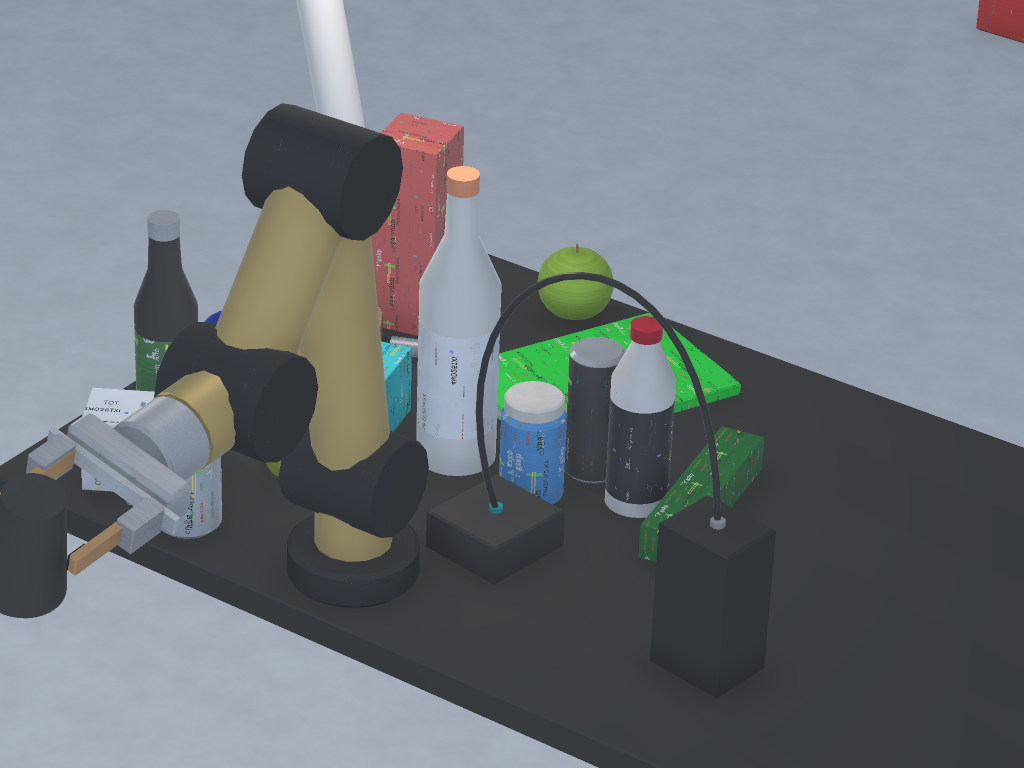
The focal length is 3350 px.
the cup at (32, 546) or the bottle at (640, 423) nearer camera = the cup
nearer item, the point at (559, 140) vs the jar at (534, 439) = the jar at (534, 439)
the point at (166, 389) distance from viewpoint = 9 feet
measured distance the point at (559, 140) to the jar at (534, 439) = 7 feet
the point at (691, 677) camera distance = 9 feet
depth at the point at (789, 185) = 16 feet
Euclidean the cup at (32, 546)–the point at (789, 185) = 9 feet
